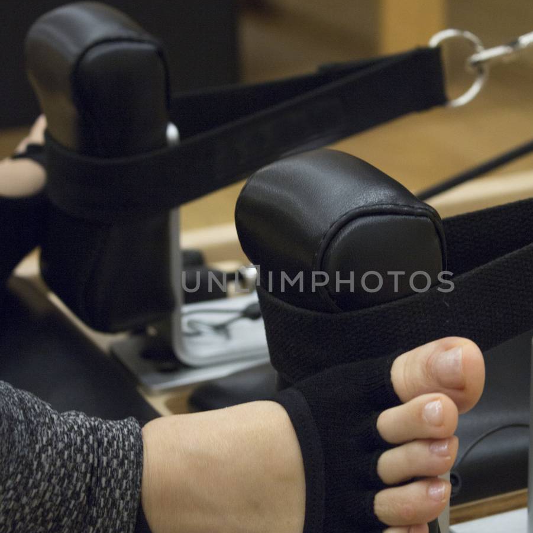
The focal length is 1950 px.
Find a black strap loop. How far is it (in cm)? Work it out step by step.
Position in the image: (242, 134)
Edges: (52, 199), (441, 65)
Size in pixels = √((441 − 52)² + (199 − 65)²) = 411 px
Actual size ≈ 22.7 cm
Distance = focal length × actual size ÷ size in pixels = 1950 × 22.7 ÷ 411 = 107.7 cm
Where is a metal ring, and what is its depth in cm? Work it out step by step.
Position in the image: (479, 67)
Edges: (454, 29), (473, 97)
Size in pixels = √((473 − 454)² + (97 − 29)²) = 71 px
Actual size ≈ 4.1 cm
Distance = focal length × actual size ÷ size in pixels = 1950 × 4.1 ÷ 71 = 112.6 cm
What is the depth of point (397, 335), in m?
0.804
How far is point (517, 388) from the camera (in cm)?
99.4
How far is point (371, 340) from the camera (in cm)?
80.4
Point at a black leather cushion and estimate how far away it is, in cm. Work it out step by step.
Position in the image: (103, 122)
Edges: (89, 3), (118, 330)
Size in pixels = √((118 − 89)² + (330 − 3)²) = 328 px
Actual size ≈ 17.4 cm
Distance = focal length × actual size ÷ size in pixels = 1950 × 17.4 ÷ 328 = 103.4 cm
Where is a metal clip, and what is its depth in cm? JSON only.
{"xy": [511, 48], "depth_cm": 111.5}
